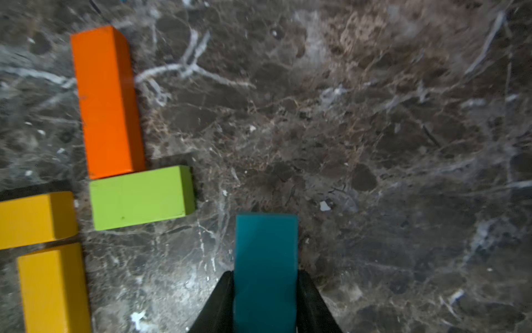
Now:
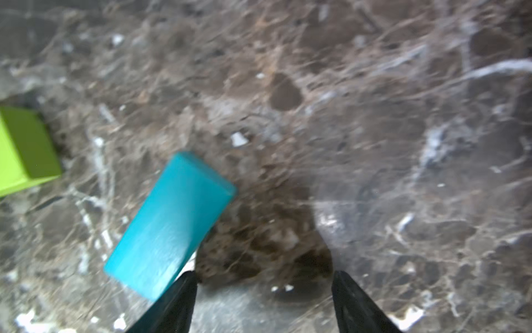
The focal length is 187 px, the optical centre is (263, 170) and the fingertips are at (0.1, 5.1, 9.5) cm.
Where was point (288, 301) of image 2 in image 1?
out of view
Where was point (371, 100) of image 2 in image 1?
[430, 193]
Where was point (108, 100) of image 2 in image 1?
[237, 165]
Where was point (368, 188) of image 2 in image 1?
[424, 261]
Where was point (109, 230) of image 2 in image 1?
[216, 258]
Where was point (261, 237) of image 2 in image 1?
[332, 286]
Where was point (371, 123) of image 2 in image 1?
[429, 209]
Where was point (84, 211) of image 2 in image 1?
[202, 240]
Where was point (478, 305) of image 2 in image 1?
out of view
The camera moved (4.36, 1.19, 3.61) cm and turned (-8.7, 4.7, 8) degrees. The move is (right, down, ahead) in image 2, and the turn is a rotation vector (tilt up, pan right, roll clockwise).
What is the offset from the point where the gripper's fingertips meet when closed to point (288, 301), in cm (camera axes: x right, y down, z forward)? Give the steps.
In image 1: out of view, so can't triangulate
Estimated depth ≈ 10.4 cm
Right of the camera ≈ 1.4 cm
Down from the camera ≈ 6.7 cm
Offset = (right, down, depth) − fingertips = (1.4, 6.7, 10.4) − (0.1, 5.1, 9.5) = (1.3, 1.6, 0.9) cm
Between the fingers? no
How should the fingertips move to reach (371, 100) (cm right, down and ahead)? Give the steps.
In image 1: (430, 193)
Lens distortion: small, but non-square pixels can throw off triangulation
Estimated depth ≈ 9.1 cm
Right of the camera ≈ 5.3 cm
Down from the camera ≈ -3.2 cm
Offset = (right, down, depth) − fingertips = (5.3, -3.2, 9.1) − (0.1, 5.1, 9.5) = (5.2, -8.3, -0.4) cm
Between the fingers? no
